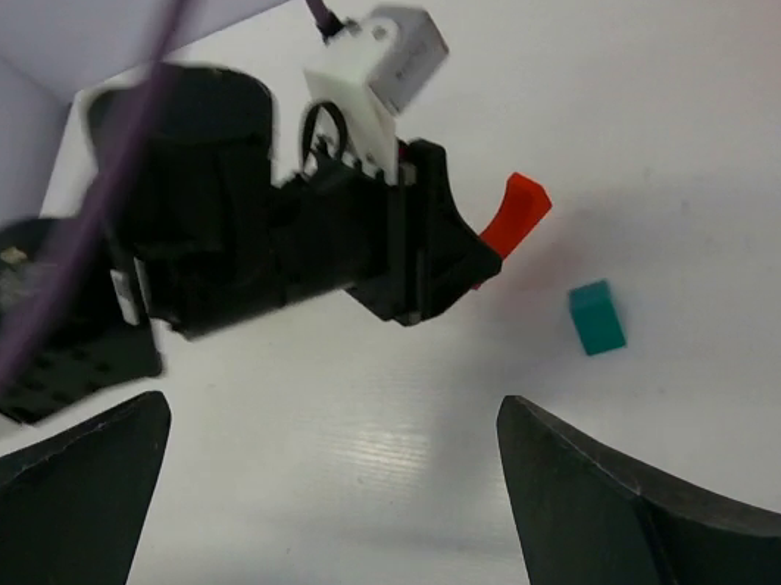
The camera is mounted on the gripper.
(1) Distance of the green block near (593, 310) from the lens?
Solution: 14.3 in
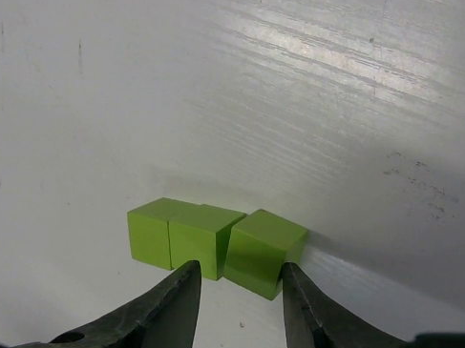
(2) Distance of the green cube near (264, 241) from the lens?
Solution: 5.7 in
